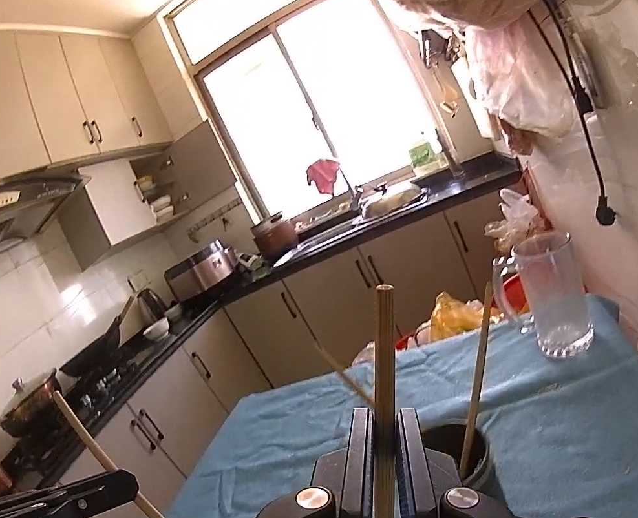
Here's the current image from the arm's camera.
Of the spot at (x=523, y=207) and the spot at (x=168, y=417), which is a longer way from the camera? the spot at (x=168, y=417)
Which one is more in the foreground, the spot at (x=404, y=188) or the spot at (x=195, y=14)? the spot at (x=404, y=188)
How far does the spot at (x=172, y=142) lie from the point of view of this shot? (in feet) 7.4 feet
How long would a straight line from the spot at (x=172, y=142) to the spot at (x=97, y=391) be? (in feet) 5.1 feet
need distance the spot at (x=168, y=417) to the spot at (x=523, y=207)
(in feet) 4.7 feet
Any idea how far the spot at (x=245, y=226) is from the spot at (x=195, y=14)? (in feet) 4.8 feet
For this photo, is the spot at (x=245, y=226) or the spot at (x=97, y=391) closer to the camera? the spot at (x=97, y=391)
